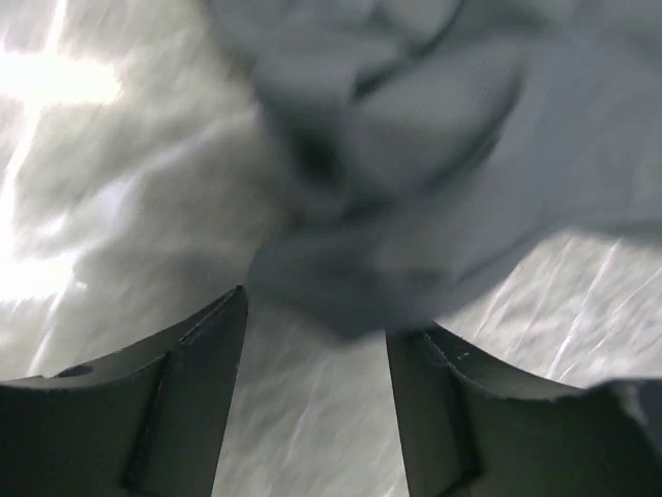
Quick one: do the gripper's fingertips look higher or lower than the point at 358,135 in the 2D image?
lower
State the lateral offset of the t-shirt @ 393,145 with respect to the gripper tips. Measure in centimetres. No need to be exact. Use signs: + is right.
3
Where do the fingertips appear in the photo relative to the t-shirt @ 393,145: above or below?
below
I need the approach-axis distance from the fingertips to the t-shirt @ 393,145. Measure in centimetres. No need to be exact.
3
